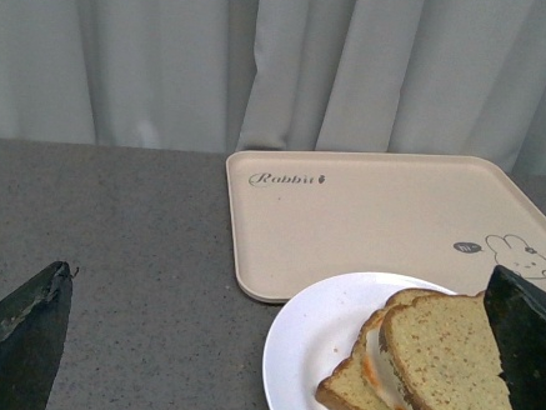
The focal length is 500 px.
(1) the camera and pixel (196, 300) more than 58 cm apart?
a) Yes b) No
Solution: b) No
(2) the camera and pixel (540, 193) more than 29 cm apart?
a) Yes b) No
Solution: a) Yes
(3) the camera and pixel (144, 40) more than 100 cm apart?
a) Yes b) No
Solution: b) No
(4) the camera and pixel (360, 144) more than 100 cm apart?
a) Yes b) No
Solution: b) No
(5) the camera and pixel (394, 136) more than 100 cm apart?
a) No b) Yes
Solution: a) No
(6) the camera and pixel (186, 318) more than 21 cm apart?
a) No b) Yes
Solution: b) Yes
